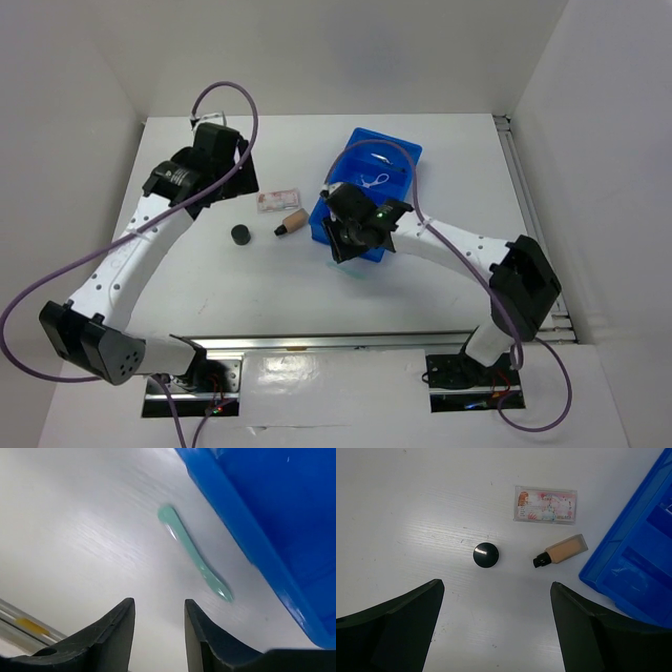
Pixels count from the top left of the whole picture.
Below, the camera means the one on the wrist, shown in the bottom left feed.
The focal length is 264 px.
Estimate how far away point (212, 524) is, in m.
0.22
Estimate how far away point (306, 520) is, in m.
0.20
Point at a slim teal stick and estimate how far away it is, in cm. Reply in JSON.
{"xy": [193, 552], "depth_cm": 23.2}
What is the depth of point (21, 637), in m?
0.30
